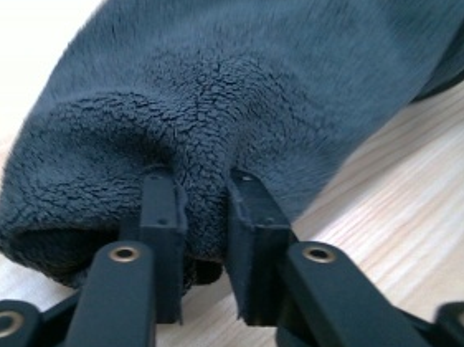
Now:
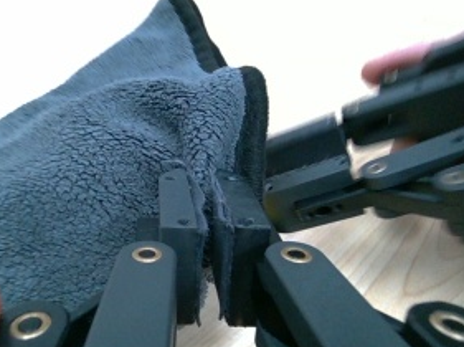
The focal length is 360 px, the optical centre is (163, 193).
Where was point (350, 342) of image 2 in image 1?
on the gripper
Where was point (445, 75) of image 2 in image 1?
out of view
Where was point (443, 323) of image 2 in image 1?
on the gripper
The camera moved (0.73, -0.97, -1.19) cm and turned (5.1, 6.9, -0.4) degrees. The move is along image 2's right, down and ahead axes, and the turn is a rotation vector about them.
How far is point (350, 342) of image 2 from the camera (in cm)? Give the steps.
Match in image 1: it moves with the camera, so can't triangulate
Depth by eye: about 5.1 cm
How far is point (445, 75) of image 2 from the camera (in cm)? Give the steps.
Match in image 1: out of view, so can't triangulate
Depth by eye: about 14.0 cm
